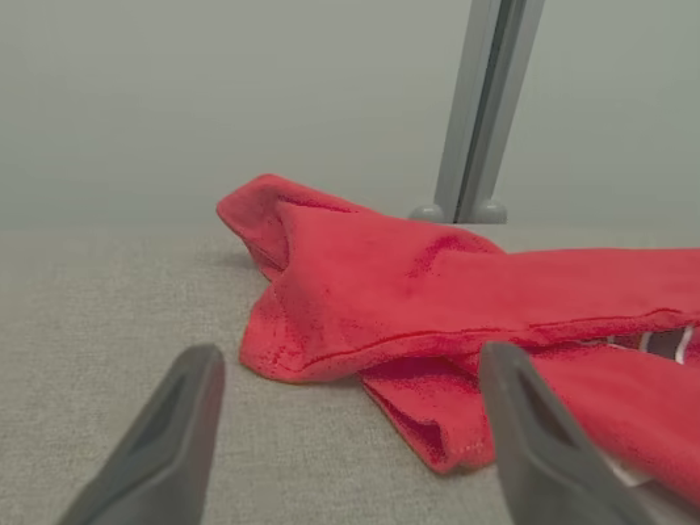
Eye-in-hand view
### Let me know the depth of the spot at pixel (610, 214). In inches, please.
29.5 inches.

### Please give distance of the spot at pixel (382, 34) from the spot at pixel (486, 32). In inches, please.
3.9 inches.

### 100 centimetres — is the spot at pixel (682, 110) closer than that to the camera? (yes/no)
Yes.

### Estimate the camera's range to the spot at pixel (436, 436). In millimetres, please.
207 millimetres.

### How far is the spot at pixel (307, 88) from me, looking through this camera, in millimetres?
598 millimetres.

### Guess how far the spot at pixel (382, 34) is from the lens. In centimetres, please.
58.7 centimetres.

